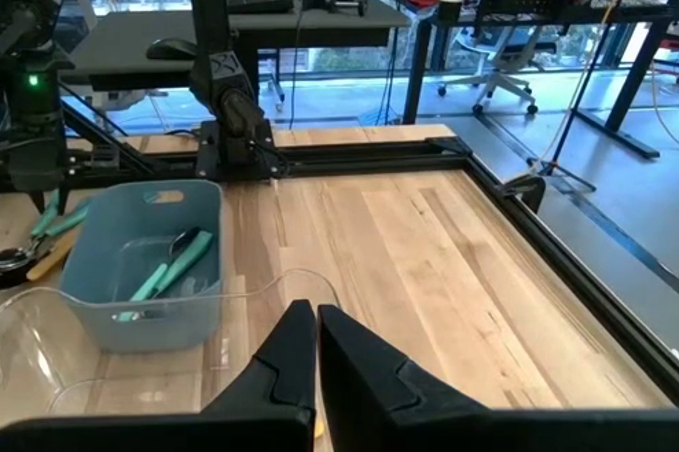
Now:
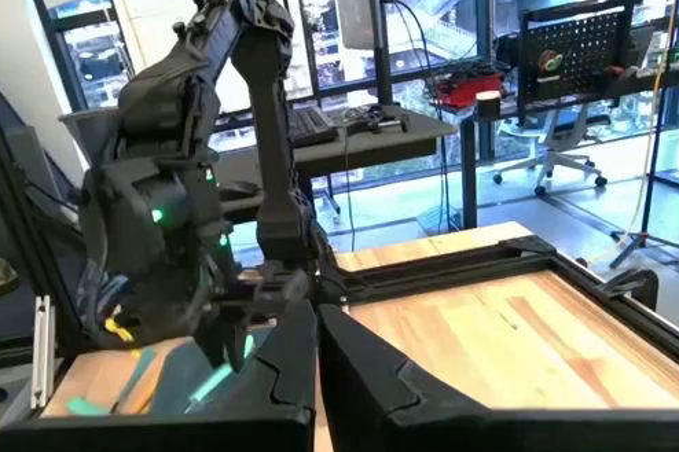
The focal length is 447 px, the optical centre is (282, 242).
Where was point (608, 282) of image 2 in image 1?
[505, 183]
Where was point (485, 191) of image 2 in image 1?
[428, 101]
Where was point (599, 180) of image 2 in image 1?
[531, 108]
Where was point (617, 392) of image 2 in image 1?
[488, 270]
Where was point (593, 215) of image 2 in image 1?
[517, 140]
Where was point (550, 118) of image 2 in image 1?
[503, 36]
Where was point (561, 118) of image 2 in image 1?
[513, 39]
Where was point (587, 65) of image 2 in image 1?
out of view
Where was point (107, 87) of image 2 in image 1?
out of view
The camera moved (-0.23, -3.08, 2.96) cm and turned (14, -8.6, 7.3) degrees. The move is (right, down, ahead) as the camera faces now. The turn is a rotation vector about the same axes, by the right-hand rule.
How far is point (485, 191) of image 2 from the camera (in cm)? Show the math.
Match in image 1: (428, 101)
Lens distortion: small
Without the rotation = (428, 101) rotated by (-14, 8.6, -7.3) degrees = (484, 188)
Parallax in y = 188 − 191 = -3 px, too small to triangulate
Estimated depth ≈ 331.7 cm
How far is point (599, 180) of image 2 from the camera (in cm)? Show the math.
Match in image 1: (531, 108)
Lens distortion: small
Without the rotation = (531, 108) rotated by (-14, 8.6, -7.3) degrees = (597, 178)
Parallax in x = 597 − 599 = -2 px, too small to triangulate
Estimated depth ≈ 303.1 cm
